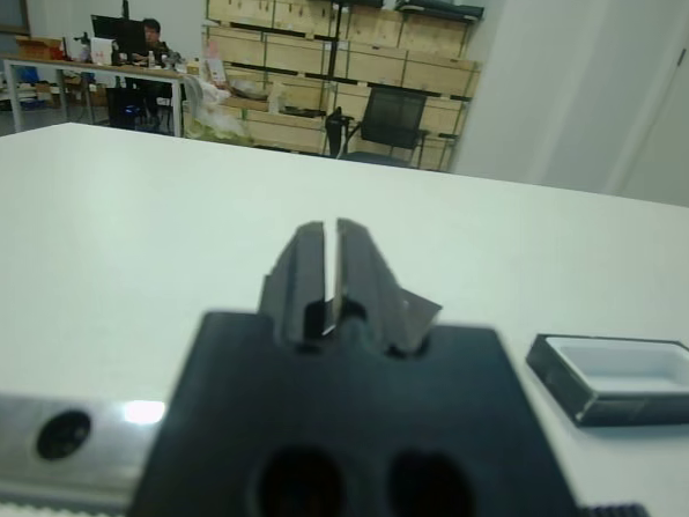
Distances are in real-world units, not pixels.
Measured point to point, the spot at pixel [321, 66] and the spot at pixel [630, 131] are 1.93 m apart.
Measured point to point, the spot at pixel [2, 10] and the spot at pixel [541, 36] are 4.76 m apart.
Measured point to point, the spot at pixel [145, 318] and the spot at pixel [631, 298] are 0.40 m apart.
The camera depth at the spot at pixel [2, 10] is 3.01 m.
